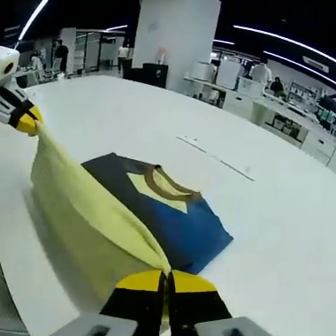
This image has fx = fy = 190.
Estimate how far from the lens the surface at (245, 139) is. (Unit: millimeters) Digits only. 732
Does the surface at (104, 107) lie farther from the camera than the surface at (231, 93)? No.
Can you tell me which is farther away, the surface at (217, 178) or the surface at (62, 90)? surface at (62, 90)
